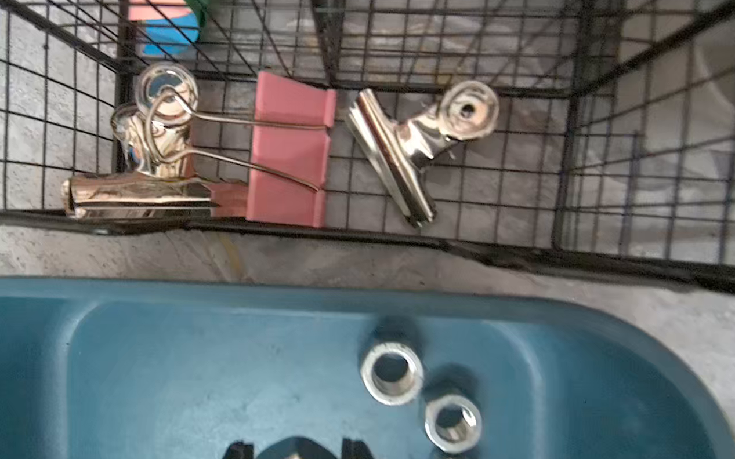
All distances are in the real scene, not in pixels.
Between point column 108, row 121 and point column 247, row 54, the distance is 0.07 m.
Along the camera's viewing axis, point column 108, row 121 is 0.16 m out.
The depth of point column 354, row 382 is 0.17 m.
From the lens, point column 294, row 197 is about 0.15 m away.
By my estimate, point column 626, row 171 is 0.17 m from the camera.
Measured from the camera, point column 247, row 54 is 0.16 m away.
